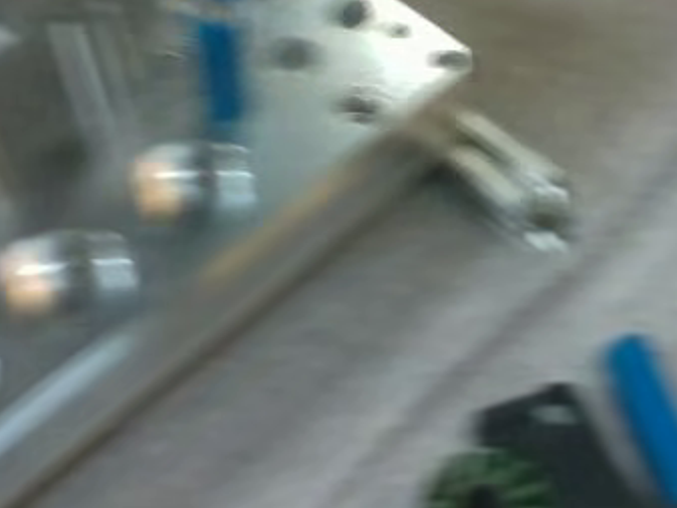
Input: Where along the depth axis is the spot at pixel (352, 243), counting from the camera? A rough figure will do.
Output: 46 centimetres
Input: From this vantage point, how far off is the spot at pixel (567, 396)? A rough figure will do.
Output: 41 centimetres
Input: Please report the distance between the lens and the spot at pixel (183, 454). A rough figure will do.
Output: 42 centimetres
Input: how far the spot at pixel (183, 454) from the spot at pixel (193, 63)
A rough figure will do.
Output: 14 centimetres
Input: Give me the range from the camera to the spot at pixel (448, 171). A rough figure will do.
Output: 46 centimetres
